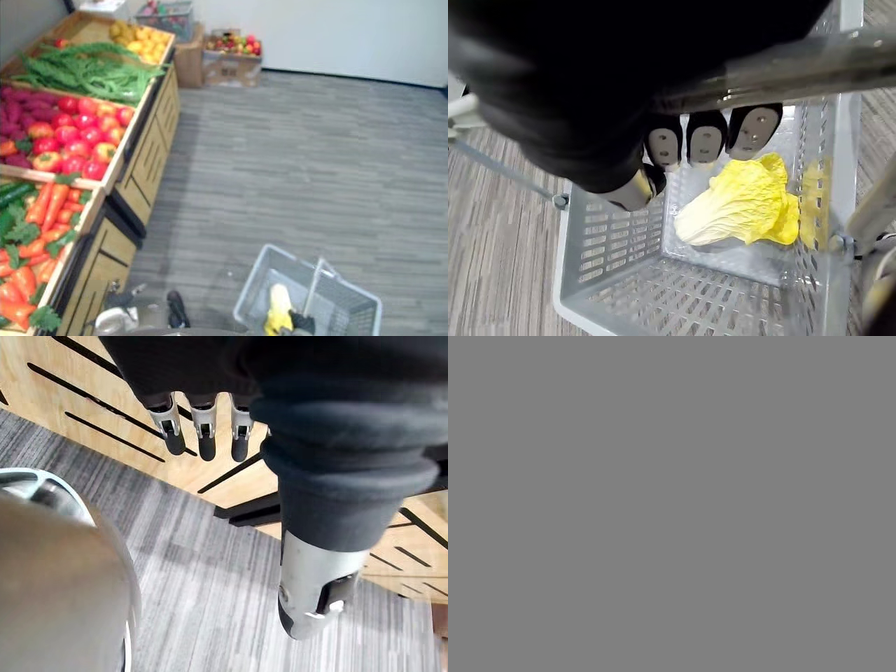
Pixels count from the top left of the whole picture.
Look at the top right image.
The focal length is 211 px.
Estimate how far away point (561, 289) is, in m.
0.243
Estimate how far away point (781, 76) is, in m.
0.053
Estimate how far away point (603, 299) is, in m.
0.249
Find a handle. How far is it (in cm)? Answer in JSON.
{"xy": [784, 67], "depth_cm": 5.2}
